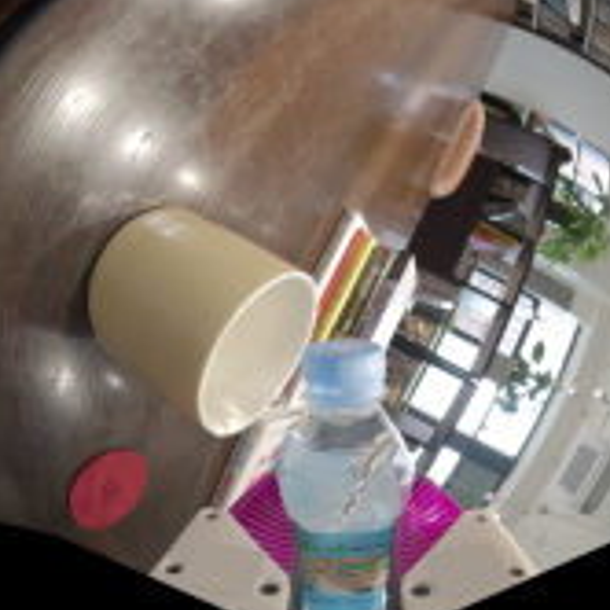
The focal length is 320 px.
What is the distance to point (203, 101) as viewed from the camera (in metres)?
0.138

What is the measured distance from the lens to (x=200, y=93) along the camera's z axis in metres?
0.134

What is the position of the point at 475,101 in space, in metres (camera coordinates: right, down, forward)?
(0.468, -0.620, 0.695)

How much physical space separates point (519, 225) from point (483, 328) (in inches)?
96.68

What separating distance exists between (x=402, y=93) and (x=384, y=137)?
69 mm

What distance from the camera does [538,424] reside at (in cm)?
444.0

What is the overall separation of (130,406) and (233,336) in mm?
97

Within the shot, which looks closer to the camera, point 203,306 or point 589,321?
point 203,306

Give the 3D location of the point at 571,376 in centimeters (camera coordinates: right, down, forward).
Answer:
(469.0, 116.0, 412.5)

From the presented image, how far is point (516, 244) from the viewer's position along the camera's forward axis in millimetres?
1314

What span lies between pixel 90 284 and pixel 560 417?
6.180 m

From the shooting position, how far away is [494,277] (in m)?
5.070

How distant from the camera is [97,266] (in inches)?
5.06

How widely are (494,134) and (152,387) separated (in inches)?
87.95

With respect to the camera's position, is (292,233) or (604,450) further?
(604,450)

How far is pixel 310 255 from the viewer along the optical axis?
0.328 metres

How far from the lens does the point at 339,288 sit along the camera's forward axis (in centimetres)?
36.8

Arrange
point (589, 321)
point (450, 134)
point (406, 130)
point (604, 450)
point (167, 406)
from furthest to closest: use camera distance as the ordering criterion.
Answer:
point (589, 321) → point (604, 450) → point (450, 134) → point (406, 130) → point (167, 406)

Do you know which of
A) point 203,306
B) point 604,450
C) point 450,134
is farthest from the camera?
point 604,450

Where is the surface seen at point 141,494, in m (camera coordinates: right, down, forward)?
(-0.153, 0.161, 0.221)

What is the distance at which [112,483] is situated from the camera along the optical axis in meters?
0.182

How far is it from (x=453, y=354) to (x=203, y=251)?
5.732 m
